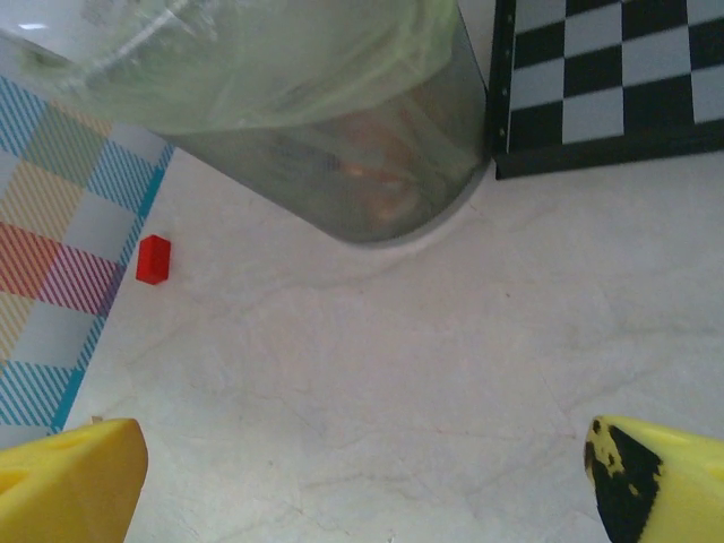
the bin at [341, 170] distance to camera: 30.8 centimeters
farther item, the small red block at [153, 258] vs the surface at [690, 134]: the small red block at [153, 258]
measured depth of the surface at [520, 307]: 34.7 centimeters
